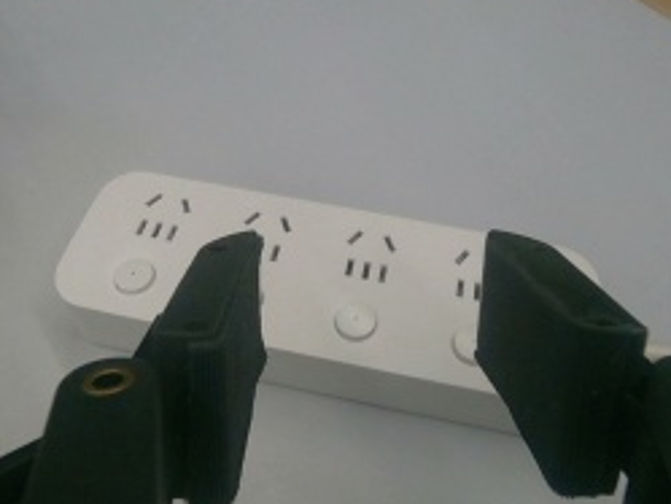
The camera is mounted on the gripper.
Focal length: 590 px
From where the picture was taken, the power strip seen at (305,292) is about 22 centimetres away.
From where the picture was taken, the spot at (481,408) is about 21 centimetres away.
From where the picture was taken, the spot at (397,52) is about 35 centimetres away.
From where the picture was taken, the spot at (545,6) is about 38 centimetres away.
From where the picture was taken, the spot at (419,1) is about 38 centimetres away.
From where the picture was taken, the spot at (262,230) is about 23 centimetres away.
